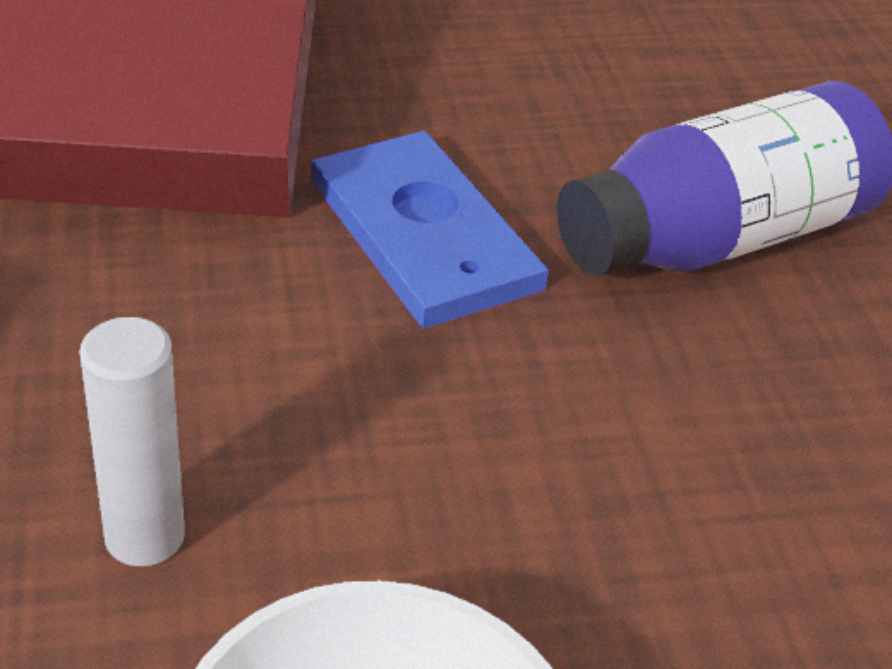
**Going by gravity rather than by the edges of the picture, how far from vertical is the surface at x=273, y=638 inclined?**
20°

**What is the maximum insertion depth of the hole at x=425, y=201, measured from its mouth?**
6 mm

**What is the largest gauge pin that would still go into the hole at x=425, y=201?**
22 mm

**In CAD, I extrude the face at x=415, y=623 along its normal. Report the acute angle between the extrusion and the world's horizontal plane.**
23°

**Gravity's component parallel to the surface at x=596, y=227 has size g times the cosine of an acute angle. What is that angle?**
0°

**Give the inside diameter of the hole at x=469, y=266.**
6 mm

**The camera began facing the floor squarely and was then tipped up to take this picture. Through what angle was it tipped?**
47°

